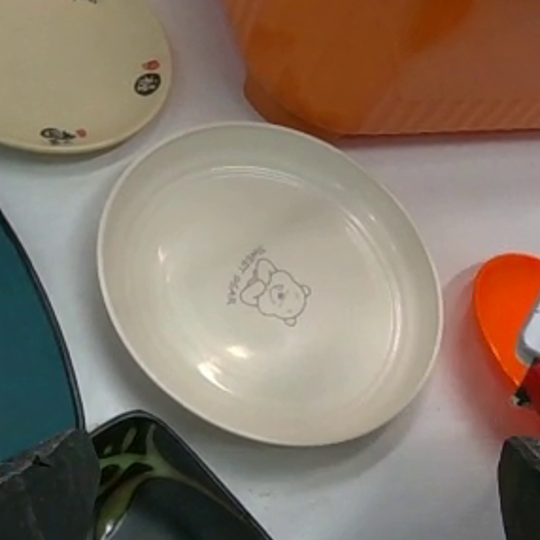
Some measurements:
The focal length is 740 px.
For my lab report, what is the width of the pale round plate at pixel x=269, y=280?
Around 19.8 cm.
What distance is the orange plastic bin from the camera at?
Around 37.9 cm.
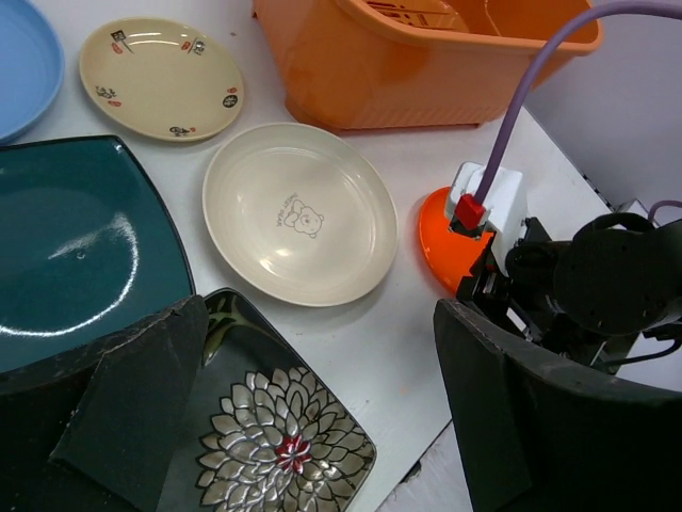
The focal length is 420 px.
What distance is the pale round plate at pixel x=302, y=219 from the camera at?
Around 42.5 cm.
